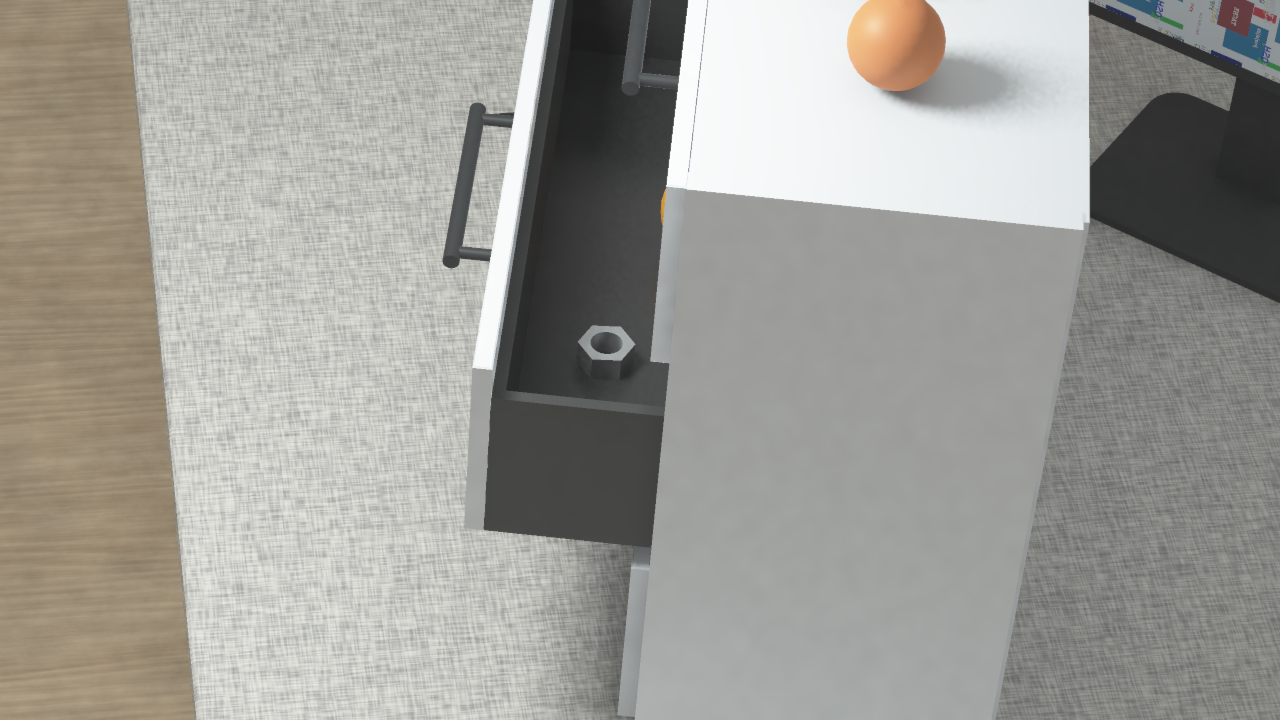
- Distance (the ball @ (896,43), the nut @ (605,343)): 1.3 ft
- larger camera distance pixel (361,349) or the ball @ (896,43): pixel (361,349)
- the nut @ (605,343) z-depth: 8.4 ft
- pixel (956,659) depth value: 8.0 ft
